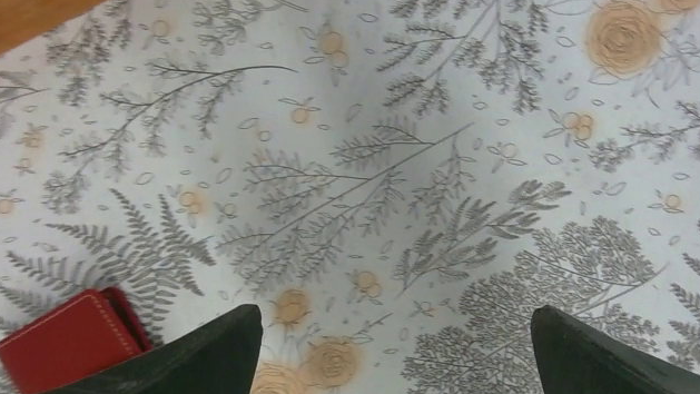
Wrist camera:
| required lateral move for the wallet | Left. |
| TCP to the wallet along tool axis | 49 millimetres. |
